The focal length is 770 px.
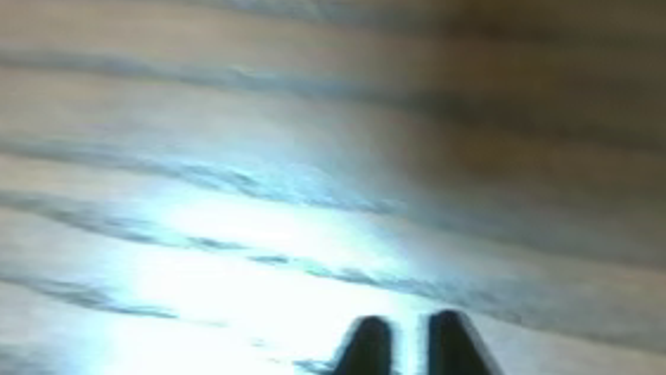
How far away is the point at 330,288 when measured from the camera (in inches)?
5.06

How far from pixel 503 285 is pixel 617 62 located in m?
0.039

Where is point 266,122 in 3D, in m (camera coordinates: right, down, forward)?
(-0.010, -0.010, 0.122)

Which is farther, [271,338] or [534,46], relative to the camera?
[271,338]

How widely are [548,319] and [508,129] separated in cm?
3.2

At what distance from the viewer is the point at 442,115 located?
11.7cm

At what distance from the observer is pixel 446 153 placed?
0.389 ft

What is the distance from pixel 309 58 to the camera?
0.118 metres

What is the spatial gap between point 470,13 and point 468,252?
0.038m

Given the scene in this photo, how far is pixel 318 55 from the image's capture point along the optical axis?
0.118 meters

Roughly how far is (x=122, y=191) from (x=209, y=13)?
33mm

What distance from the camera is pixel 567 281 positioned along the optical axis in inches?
4.76

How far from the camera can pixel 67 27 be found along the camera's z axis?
0.124 metres

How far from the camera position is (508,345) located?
4.95 inches

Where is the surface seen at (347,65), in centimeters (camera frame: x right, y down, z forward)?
(0.2, -1.9, 11.7)

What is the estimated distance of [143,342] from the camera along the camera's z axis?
13.7 centimetres

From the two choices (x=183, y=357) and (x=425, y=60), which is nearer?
(x=425, y=60)

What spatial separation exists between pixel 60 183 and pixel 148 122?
0.019 meters

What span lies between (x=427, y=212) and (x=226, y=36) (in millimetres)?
42

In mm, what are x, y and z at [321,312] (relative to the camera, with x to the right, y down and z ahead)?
(-2, 20, 130)
